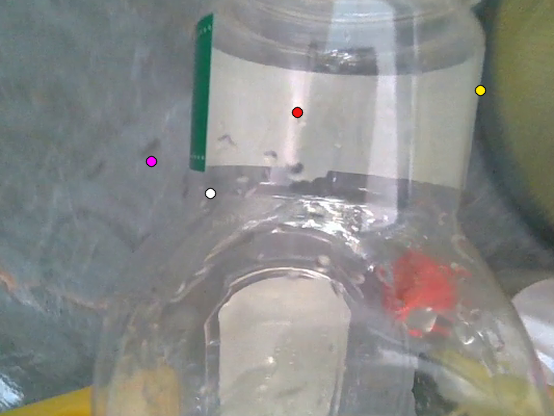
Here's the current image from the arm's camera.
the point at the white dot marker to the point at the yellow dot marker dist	0.150 metres
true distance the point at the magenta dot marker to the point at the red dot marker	0.067 metres
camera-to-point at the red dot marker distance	0.183 metres
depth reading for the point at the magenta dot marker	0.178 metres
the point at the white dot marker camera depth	0.178 metres
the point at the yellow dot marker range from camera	0.212 metres
